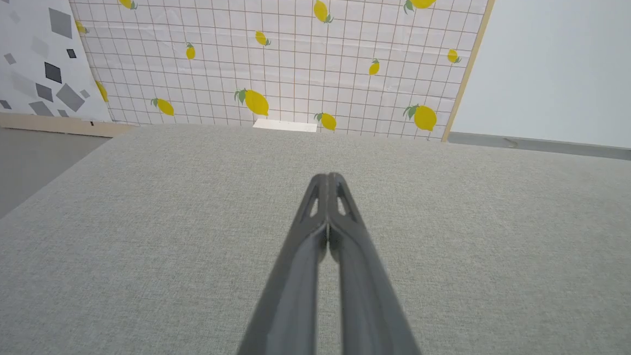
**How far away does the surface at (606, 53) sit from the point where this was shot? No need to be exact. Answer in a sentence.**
The surface at (606, 53) sits 92 centimetres from the camera.

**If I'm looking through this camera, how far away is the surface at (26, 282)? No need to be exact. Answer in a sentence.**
From the look of it, the surface at (26, 282) is 21 centimetres from the camera.

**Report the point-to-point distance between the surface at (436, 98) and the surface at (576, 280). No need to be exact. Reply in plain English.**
Straight-line distance, the surface at (436, 98) to the surface at (576, 280): 78 centimetres.

